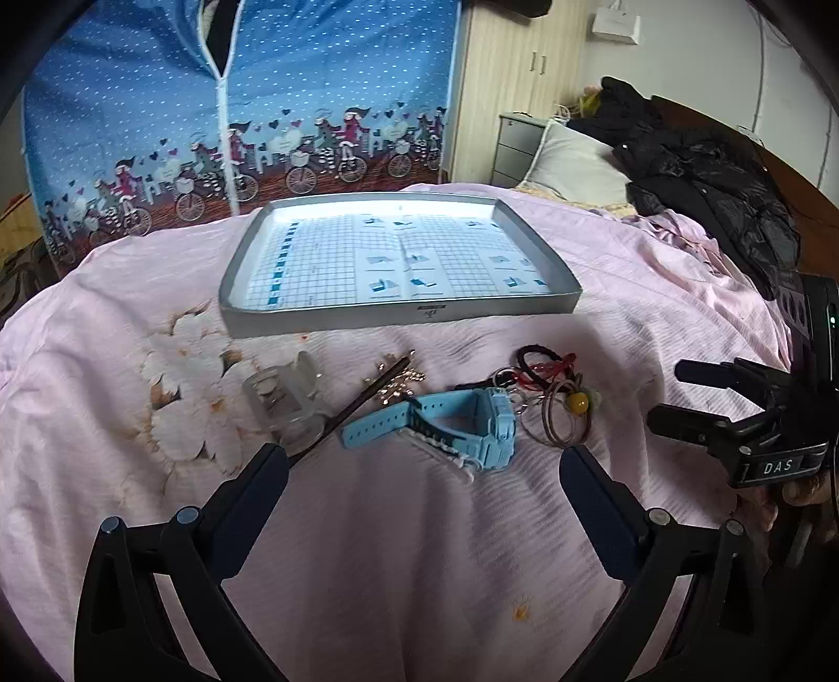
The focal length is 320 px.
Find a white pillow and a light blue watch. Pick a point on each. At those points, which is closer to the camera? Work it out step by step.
White pillow: pixel (572, 164), depth ≈ 73.6 cm
Light blue watch: pixel (487, 408), depth ≈ 19.8 cm
Compare the depths: 19.8 < 73.6
Closer: light blue watch
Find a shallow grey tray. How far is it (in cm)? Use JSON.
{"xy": [243, 320], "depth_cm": 23.9}
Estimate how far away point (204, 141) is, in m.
0.599
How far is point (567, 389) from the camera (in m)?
0.237
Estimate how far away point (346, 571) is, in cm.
13.2
